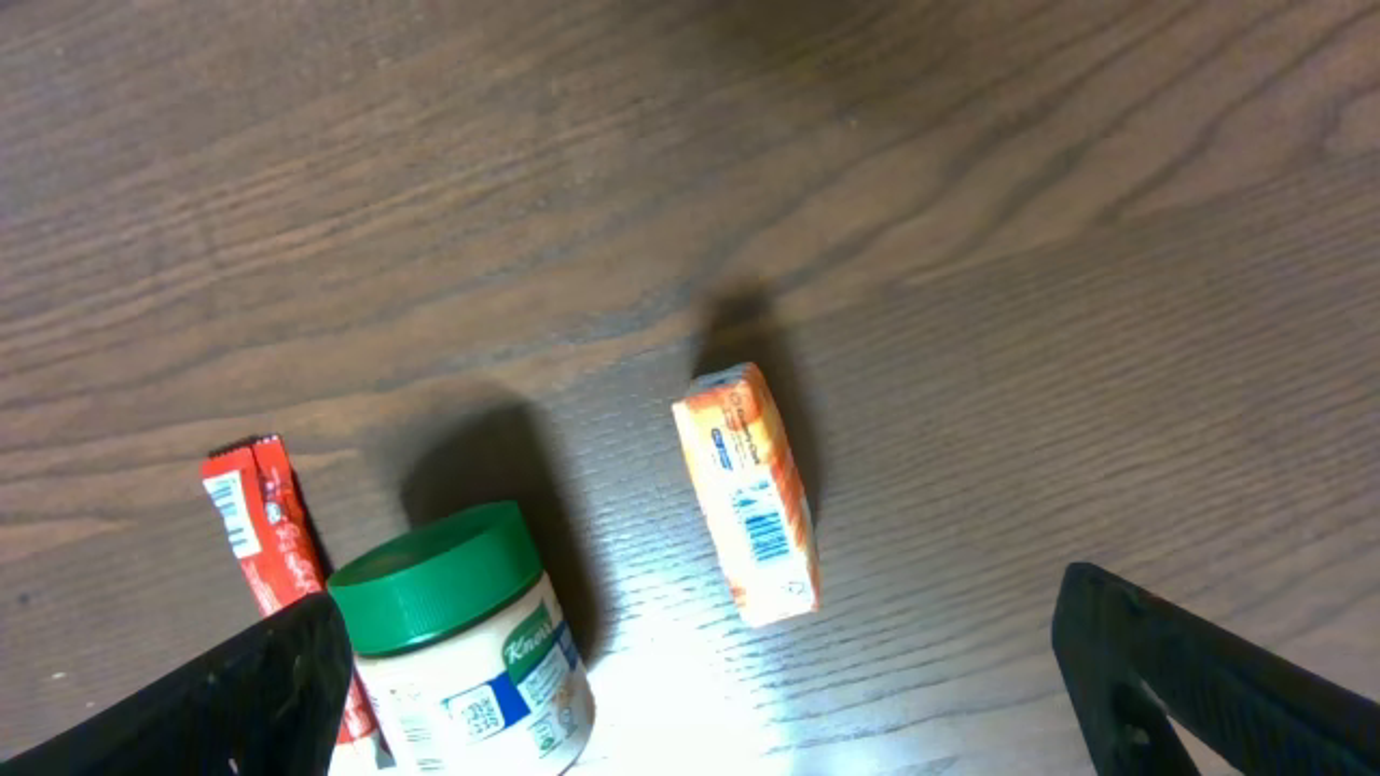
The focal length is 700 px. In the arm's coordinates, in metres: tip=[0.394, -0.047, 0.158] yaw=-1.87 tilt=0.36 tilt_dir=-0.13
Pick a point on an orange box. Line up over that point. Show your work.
Orange box: at (740, 462)
Going straight down, the gripper lands at: (708, 474)
Offset right in the picture ≈ 0.009 m
Offset up in the picture ≈ 0.004 m
Picture right, in the arm's axes = (cos(yaw), sin(yaw)) = (cos(-1.87), sin(-1.87)) = (-0.295, -0.956)
Picture up, in the arm's axes = (-sin(yaw), cos(yaw)) = (0.956, -0.295)
Move = offset right × picture right + offset up × picture up = 0.009 × (-0.295, -0.956) + 0.004 × (0.956, -0.295) = (0.001, -0.010) m
Goal = tip + move = (0.394, -0.047) + (0.001, -0.010) = (0.395, -0.057) m
Length of the move = √(0.001² + (-0.010)²) = 0.010 m
Lined up before the move (within 0.02 m)? 0.010 < 0.02, so yes
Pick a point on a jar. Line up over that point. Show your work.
Jar: at (466, 658)
Going straight down, the gripper lands at: (708, 474)
Offset right in the picture ≈ -0.072 m
Offset up in the picture ≈ -0.056 m
Picture right, in the arm's axes = (cos(yaw), sin(yaw)) = (cos(-1.87), sin(-1.87)) = (-0.295, -0.956)
Picture up, in the arm's axes = (-sin(yaw), cos(yaw)) = (0.956, -0.295)
Move = offset right × picture right + offset up × picture up = -0.072 × (-0.295, -0.956) + (-0.056) × (0.956, -0.295) = (-0.032, 0.085) m
Goal = tip + move = (0.394, -0.047) + (-0.032, 0.085) = (0.362, 0.038) m
Length of the move = √((-0.032)² + 0.085²) = 0.091 m
Lined up before the move (within 0.02 m)? 0.091 ≥ 0.02, so no
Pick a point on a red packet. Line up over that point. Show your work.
Red packet: at (246, 473)
Going straight down, the gripper lands at: (708, 474)
Offset right in the picture ≈ -0.180 m
Offset up in the picture ≈ -0.014 m
Picture right, in the arm's axes = (cos(yaw), sin(yaw)) = (cos(-1.87), sin(-1.87)) = (-0.295, -0.956)
Picture up, in the arm's axes = (-sin(yaw), cos(yaw)) = (0.956, -0.295)
Move = offset right × picture right + offset up × picture up = -0.180 × (-0.295, -0.956) + (-0.014) × (0.956, -0.295) = (0.040, 0.176) m
Goal = tip + move = (0.394, -0.047) + (0.040, 0.176) = (0.434, 0.129) m
Length of the move = √(0.040² + 0.176²) = 0.180 m
Lined up before the move (within 0.02 m)? 0.180 ≥ 0.02, so no
